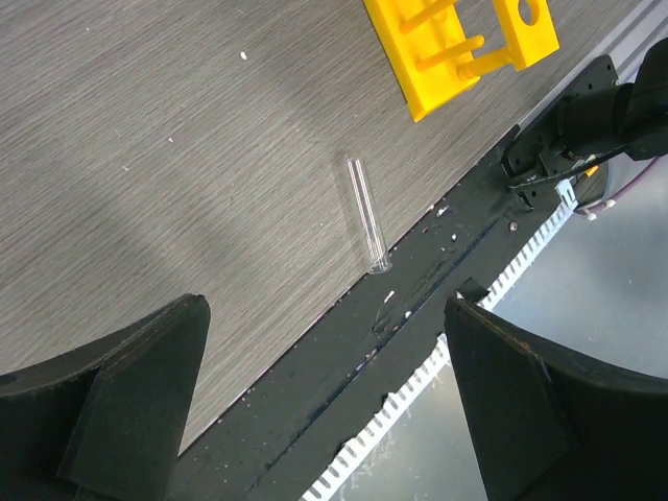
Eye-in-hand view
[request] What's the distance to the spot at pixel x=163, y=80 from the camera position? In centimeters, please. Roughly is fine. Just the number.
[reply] 27
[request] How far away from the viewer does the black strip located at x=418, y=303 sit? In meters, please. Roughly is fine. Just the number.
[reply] 0.38
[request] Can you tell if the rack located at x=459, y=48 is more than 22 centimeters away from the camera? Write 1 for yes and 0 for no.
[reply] 1
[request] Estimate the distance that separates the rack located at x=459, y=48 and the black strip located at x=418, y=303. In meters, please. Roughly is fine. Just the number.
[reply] 0.21
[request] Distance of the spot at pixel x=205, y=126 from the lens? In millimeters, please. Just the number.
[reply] 283
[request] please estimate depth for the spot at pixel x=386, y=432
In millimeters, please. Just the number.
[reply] 370
